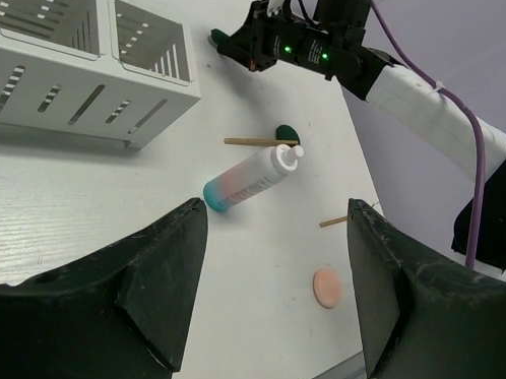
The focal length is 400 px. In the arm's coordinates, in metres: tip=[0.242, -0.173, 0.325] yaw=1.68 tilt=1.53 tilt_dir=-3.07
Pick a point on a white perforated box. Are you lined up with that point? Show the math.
White perforated box: pixel (79, 56)
Where the gripper would land if it went straight down: (10, 336)
Gap right in the picture ≈ -0.060 m (measured in the arm's xy plane; from this camera angle, the point appears right of the landing spot)
Gap up in the picture ≈ 0.184 m
Picture right, in the arm's axes = (cos(yaw), sin(yaw)) = (cos(1.68), sin(1.68)) = (-0.109, 0.994)
Picture up, in the arm's axes = (-sin(yaw), cos(yaw)) = (-0.994, -0.109)
Move = gap right · picture right + gap up · picture up = -0.060 · (-0.109, 0.994) + 0.184 · (-0.994, -0.109) = (-0.176, -0.080) m
Goal = tip + move = (0.242, -0.173) + (-0.176, -0.080) = (0.066, -0.253) m
Distance to move = √((-0.176)² + (-0.080)²) = 0.193 m
Lined up (within 0.02 m)? 0.193 ≥ 0.02, so no
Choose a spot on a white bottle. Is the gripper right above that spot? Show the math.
White bottle: pixel (264, 169)
Where the gripper would land if it went straight down: (10, 336)
Gap right in the picture ≈ 0.155 m
Gap up in the picture ≈ 0.188 m
Picture right, in the arm's axes = (cos(yaw), sin(yaw)) = (cos(1.68), sin(1.68)) = (-0.109, 0.994)
Picture up, in the arm's axes = (-sin(yaw), cos(yaw)) = (-0.994, -0.109)
Move = gap right · picture right + gap up · picture up = 0.155 · (-0.109, 0.994) + 0.188 · (-0.994, -0.109) = (-0.204, 0.134) m
Goal = tip + move = (0.242, -0.173) + (-0.204, 0.134) = (0.038, -0.039) m
Distance to move = √((-0.204)² + 0.134²) = 0.244 m
Lined up (within 0.02 m)? 0.244 ≥ 0.02, so no
